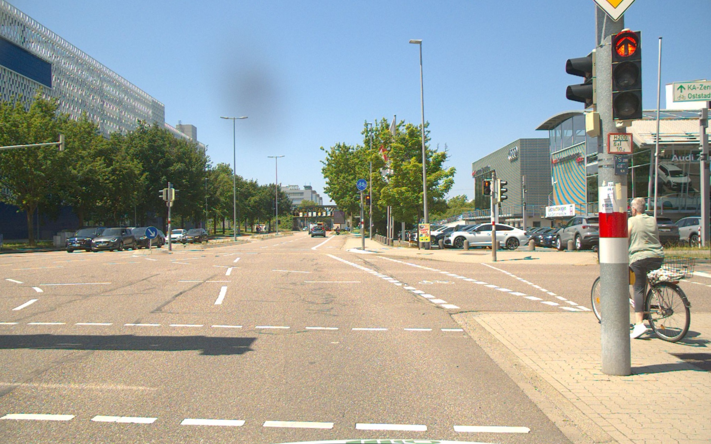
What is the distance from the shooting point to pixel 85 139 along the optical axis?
185 ft

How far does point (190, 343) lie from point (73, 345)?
1376mm

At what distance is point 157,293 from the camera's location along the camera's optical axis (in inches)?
485

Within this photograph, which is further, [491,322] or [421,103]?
[421,103]

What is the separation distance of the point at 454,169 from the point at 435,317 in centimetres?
2408

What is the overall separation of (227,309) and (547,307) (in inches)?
218

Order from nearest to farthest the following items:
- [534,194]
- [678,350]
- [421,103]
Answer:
[678,350]
[421,103]
[534,194]

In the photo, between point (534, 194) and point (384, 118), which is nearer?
point (384, 118)

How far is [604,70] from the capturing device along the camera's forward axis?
6.13m

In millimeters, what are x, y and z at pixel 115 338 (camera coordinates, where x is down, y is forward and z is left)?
(1461, 7612, 3127)

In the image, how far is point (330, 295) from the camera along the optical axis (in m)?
11.9

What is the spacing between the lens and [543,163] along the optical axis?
75.7 m

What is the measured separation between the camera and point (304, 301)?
11274mm

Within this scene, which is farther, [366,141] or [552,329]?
[366,141]

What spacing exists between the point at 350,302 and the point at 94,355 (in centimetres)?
538

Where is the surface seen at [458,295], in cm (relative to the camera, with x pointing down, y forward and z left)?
(149, 1213, -197)

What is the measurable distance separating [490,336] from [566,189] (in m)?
55.1

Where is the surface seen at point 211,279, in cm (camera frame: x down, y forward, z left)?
(150, 1531, 384)

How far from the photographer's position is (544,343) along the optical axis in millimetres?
7342

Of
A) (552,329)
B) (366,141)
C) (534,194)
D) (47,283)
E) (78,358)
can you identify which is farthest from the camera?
(534,194)

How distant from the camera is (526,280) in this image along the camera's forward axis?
15.0 meters

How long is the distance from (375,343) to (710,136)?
42.6 metres

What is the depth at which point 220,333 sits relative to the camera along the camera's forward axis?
26.3 feet
